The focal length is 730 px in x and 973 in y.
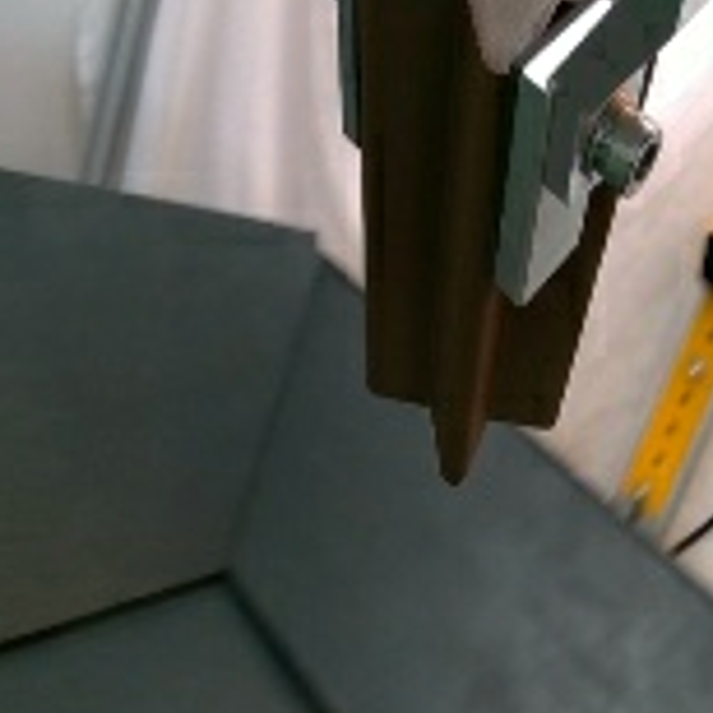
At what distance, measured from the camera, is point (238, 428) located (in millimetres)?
554

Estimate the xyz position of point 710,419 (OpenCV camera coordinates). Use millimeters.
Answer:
(264, 35, 523)

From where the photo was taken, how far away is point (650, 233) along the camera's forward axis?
54.5cm

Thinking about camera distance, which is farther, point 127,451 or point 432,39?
point 127,451

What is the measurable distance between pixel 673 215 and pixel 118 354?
1.339ft

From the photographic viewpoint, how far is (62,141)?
100.8 centimetres

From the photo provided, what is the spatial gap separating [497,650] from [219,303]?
27.6 cm

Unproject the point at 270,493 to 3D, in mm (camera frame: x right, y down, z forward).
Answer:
(-63, 76, 551)

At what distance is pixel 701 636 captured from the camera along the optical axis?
1.448 feet

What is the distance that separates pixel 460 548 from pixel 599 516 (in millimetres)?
97

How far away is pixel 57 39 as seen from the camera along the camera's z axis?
3.125ft

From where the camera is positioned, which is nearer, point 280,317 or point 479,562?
point 479,562

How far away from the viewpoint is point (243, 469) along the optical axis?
552 millimetres

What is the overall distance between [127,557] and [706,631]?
0.366 metres

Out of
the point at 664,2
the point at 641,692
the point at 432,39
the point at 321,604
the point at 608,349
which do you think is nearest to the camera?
the point at 664,2

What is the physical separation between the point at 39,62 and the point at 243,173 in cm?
31.9

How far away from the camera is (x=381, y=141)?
134 millimetres

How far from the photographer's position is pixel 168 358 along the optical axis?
0.516 meters

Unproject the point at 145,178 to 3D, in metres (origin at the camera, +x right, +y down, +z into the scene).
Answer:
(-0.270, -0.173, 0.948)

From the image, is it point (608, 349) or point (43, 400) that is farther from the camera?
point (608, 349)

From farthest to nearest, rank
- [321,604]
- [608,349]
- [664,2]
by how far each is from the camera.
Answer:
[608,349] > [321,604] > [664,2]

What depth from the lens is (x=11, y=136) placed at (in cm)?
96.4

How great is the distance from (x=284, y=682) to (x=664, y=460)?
0.296m
